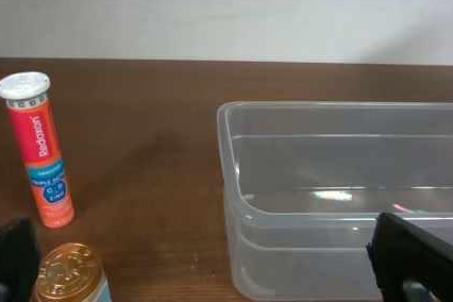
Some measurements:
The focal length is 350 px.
**If the arm jogs its gripper a bit to the left in the camera image, does that move it toward or away from the gold-lidded jar?**
toward

**In an upside-down mirrored copy of this picture, flipped only top to bottom, which half holds the gold-lidded jar: right or left?**
left

